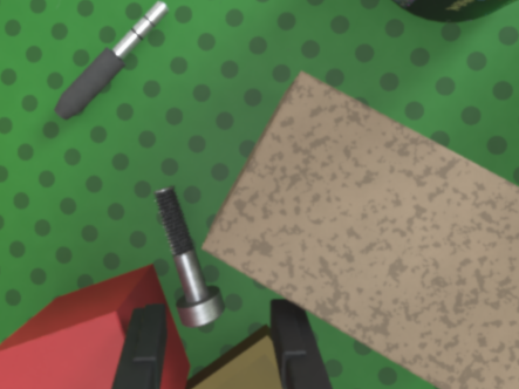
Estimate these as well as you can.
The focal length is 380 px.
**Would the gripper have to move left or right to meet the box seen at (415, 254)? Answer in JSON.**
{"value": "right"}

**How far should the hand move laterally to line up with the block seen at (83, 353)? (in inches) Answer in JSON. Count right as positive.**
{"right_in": -1.7}

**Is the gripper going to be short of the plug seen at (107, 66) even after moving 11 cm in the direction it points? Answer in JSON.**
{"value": false}

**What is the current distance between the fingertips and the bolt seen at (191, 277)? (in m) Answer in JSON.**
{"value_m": 0.032}

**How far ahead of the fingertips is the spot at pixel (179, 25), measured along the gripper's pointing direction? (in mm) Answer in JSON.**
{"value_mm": 72}

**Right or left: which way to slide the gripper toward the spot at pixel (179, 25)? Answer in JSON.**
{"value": "left"}

